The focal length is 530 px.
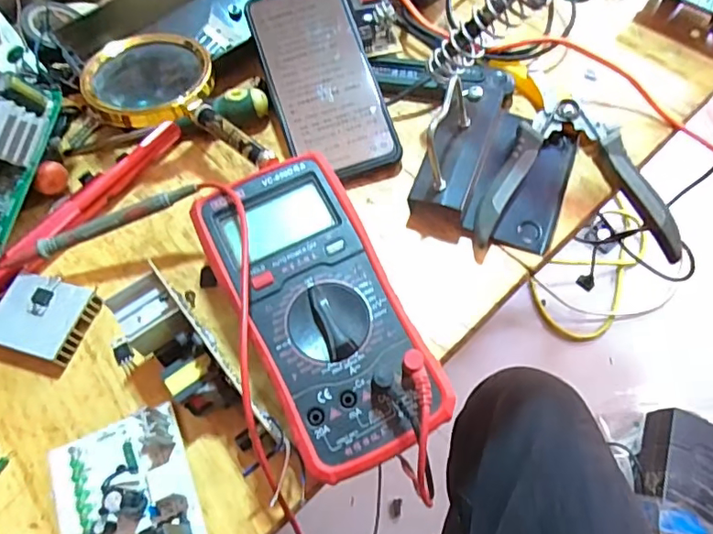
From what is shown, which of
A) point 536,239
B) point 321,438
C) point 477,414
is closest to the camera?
point 321,438

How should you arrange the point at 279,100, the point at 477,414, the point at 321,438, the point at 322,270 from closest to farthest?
1. the point at 321,438
2. the point at 322,270
3. the point at 279,100
4. the point at 477,414

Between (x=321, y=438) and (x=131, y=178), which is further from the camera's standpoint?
(x=131, y=178)

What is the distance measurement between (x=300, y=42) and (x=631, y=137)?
0.26m

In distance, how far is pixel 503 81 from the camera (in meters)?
0.39

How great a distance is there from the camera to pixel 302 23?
0.41 meters

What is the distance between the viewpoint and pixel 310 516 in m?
0.74

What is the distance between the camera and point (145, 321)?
29.7 cm

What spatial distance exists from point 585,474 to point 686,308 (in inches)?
22.88

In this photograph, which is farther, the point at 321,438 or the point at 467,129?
the point at 467,129

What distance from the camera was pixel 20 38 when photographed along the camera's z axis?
43.9cm

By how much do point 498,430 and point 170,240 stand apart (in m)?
0.32

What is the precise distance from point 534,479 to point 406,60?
0.36 metres

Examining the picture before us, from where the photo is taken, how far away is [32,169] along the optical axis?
0.37m

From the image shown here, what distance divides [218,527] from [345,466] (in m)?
0.08

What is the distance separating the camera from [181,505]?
293 mm

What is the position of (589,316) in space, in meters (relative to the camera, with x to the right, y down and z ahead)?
(0.400, 0.084, 0.892)

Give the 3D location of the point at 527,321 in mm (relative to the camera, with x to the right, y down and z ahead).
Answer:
(290, 91, 886)

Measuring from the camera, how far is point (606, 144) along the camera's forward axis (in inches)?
14.44

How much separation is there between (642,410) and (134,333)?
76.8 cm

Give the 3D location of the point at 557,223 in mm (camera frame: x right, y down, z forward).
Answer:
(139, -30, 361)

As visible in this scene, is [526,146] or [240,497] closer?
[240,497]

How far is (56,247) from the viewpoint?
13.54 inches
